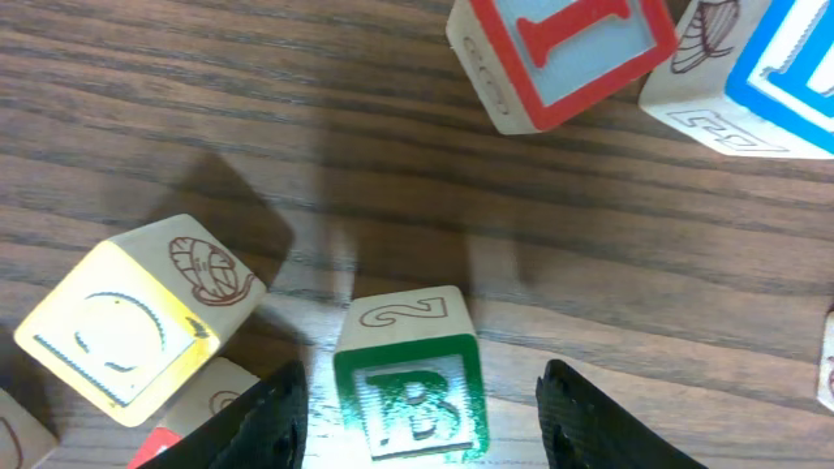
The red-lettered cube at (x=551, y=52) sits 7.3 centimeters from the gripper's fingertips.
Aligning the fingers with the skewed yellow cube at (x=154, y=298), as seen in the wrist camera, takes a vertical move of 2.6 centimeters up.
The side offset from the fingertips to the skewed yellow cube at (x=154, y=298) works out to 5.0 centimeters to the left.
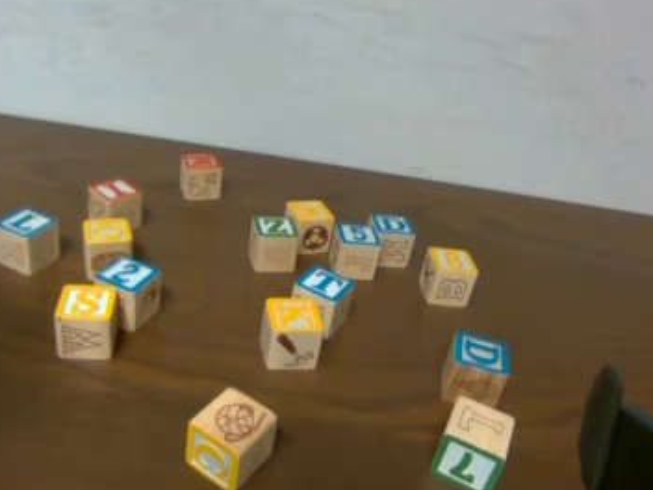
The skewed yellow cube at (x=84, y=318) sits 25.0 centimeters from the gripper's fingertips.
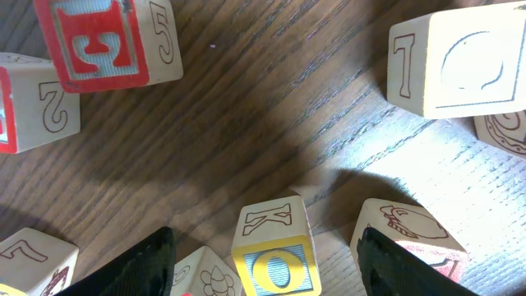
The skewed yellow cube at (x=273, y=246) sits 0.6 centimeters from the gripper's fingertips.
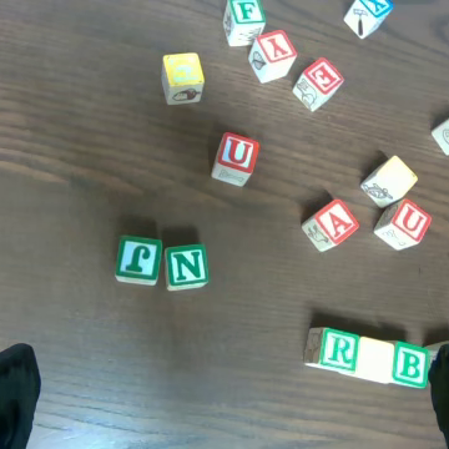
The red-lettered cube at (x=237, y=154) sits 25.1 centimeters from the gripper's fingertips.
